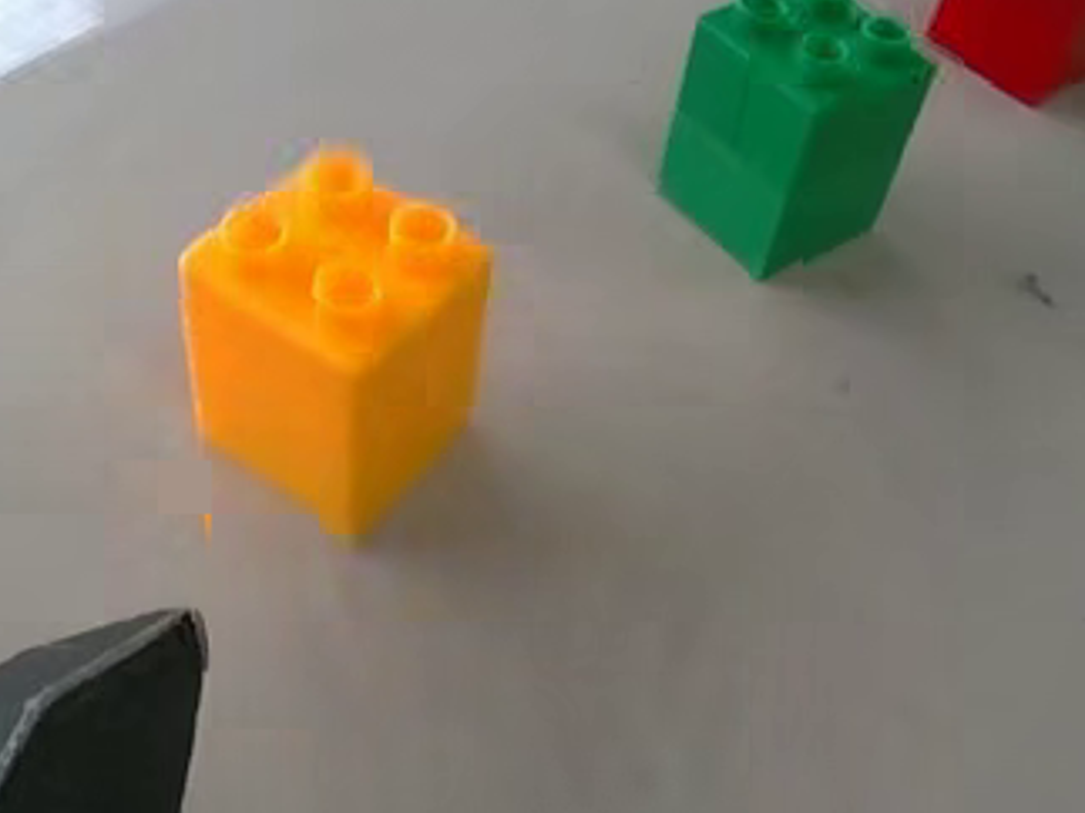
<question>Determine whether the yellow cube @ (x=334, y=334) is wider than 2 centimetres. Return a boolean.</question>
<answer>true</answer>
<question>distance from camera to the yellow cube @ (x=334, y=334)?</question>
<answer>17.6 centimetres</answer>
